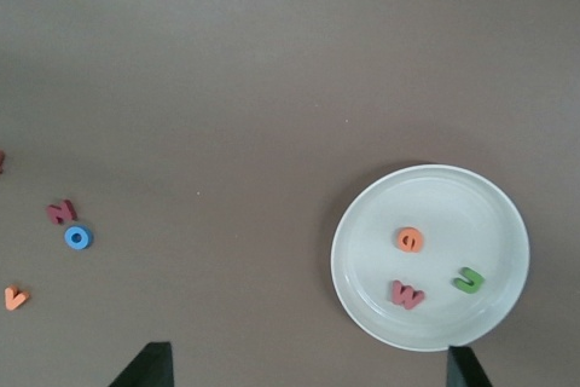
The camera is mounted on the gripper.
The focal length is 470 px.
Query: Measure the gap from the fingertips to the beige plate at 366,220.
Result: 0.318 meters
